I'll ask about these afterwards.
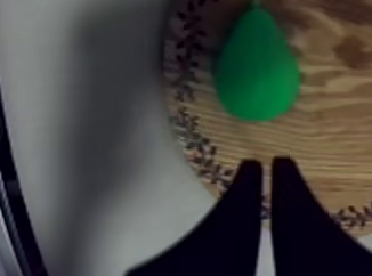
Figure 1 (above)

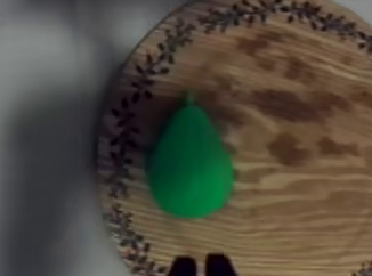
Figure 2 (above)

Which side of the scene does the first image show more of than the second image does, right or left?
left
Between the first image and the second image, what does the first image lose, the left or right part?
right
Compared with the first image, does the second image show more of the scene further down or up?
up
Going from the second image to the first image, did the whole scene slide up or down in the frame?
up
